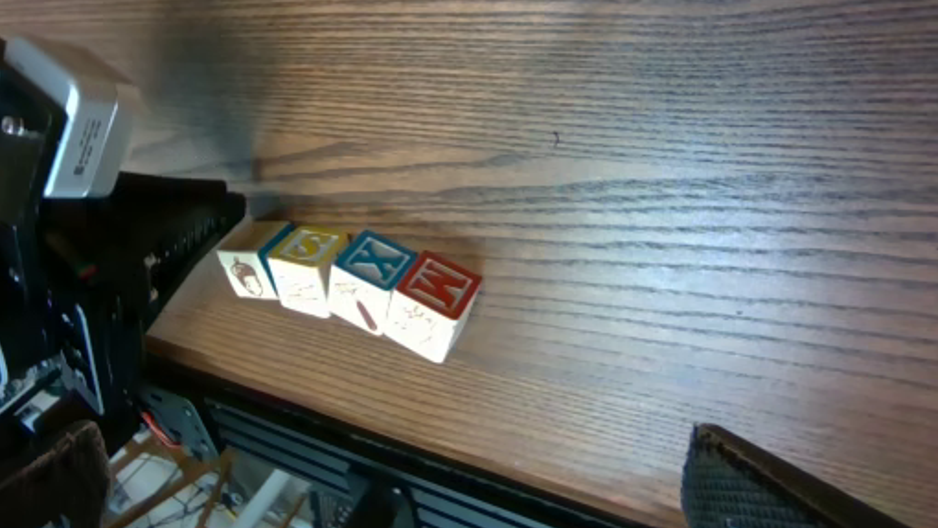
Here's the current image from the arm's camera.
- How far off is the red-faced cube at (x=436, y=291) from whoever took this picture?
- 10.0in.
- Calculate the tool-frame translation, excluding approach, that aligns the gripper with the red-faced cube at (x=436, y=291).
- Right by 0.7in, down by 2.2in.
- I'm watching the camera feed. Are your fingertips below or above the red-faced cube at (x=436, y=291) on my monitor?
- Below.
